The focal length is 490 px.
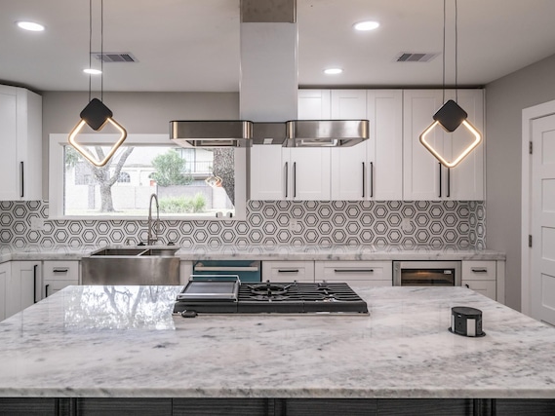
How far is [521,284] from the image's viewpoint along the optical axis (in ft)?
13.0

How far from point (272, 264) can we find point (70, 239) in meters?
2.12

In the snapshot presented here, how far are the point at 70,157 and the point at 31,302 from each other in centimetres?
150

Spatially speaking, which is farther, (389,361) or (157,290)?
(157,290)

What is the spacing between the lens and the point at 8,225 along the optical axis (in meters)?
4.86

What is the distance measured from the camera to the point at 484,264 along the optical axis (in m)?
4.22

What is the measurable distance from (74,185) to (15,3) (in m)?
2.58

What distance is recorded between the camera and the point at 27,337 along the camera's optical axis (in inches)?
70.6

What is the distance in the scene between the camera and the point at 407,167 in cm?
456

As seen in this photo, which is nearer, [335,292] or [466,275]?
[335,292]

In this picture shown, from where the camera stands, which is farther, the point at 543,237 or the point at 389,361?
the point at 543,237

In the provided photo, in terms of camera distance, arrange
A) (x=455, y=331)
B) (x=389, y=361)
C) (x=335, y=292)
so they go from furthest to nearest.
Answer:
1. (x=335, y=292)
2. (x=455, y=331)
3. (x=389, y=361)

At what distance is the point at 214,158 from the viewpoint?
4.95 meters

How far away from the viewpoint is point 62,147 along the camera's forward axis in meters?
4.85

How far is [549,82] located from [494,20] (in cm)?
100

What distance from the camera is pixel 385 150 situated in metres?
4.55

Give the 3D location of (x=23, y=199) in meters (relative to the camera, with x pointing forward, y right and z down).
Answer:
(4.50, -2.33, -0.08)

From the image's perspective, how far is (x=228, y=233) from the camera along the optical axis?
4.88 m

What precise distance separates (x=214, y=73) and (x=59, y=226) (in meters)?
2.22

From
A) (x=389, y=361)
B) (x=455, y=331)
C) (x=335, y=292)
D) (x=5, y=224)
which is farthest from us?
(x=5, y=224)

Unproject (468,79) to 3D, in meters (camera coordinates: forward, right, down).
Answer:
(4.36, 1.69, -1.14)

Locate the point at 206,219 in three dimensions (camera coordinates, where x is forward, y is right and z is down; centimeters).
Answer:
(486, -70, 12)

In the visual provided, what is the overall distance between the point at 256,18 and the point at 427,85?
8.76ft
